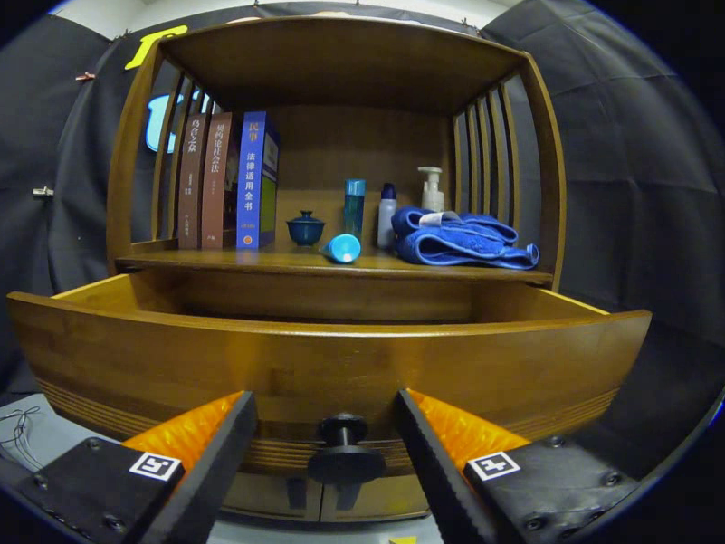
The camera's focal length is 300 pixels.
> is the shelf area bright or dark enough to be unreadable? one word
Bright
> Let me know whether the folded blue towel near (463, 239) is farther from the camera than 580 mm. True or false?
false
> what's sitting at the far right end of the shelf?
folded blue towel
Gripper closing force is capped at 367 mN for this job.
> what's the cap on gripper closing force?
The gripper closing force is capped at 367 mN.
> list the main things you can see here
books, lidded bowl, cup-like blue item, bottles, towel, open drawer, gripper jaws
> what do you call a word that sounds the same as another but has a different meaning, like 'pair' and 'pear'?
It's called a homophone.
